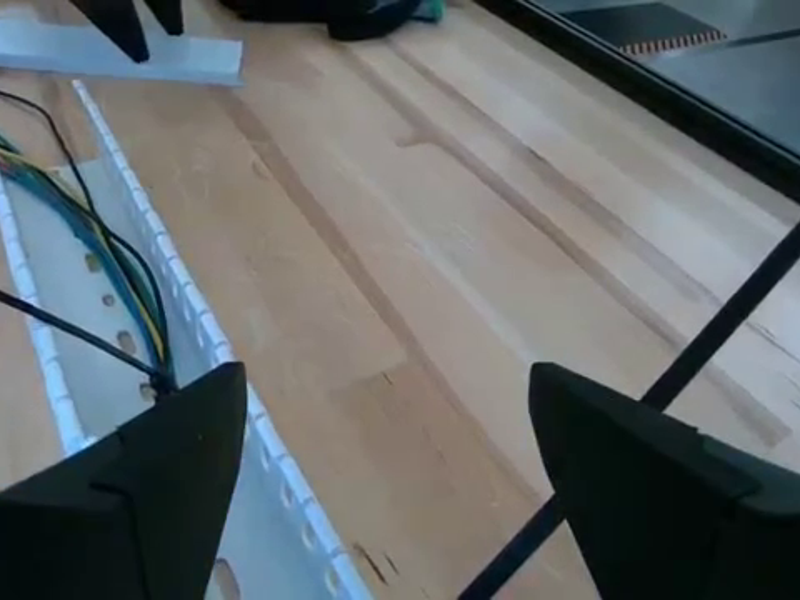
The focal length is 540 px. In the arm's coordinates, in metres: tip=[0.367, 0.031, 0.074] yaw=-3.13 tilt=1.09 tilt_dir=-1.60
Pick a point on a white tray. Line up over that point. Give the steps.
White tray: pixel (284, 555)
Where the gripper would land: (361, 543)
Offset right in the image ≈ -0.024 m
Offset up in the image ≈ -0.005 m
Image right, in the arm's axes = (cos(yaw), sin(yaw)) = (cos(-3.13), sin(-3.13)) = (-1.000, -0.012)
Image up, in the arm's axes = (-sin(yaw), cos(yaw)) = (0.012, -1.000)
Move = offset right × image right + offset up × image up = -0.024 × (-1.000, -0.012) + (-0.005) × (0.012, -1.000) = (0.024, 0.005) m
Goal = tip + move = (0.367, 0.031) + (0.024, 0.005) = (0.391, 0.036) m
Length of the move = √(0.024² + 0.005²) = 0.025 m
Lined up before the move (within 0.02 m)? 0.025 ≥ 0.02, so no
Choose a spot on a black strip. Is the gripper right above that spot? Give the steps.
Black strip: pixel (689, 114)
Where the gripper would land: (361, 543)
Offset right in the image ≈ 0.251 m
Offset up in the image ≈ 0.319 m
Image right, in the arm's axes = (cos(yaw), sin(yaw)) = (cos(-3.13), sin(-3.13)) = (-1.000, -0.012)
Image up, in the arm's axes = (-sin(yaw), cos(yaw)) = (0.012, -1.000)
Move = offset right × image right + offset up × image up = 0.251 × (-1.000, -0.012) + 0.319 × (0.012, -1.000) = (-0.247, -0.322) m
Goal = tip + move = (0.367, 0.031) + (-0.247, -0.322) = (0.120, -0.291) m
Length of the move = √((-0.247)² + (-0.322)²) = 0.406 m
Lined up (within 0.02 m)? 0.406 ≥ 0.02, so no
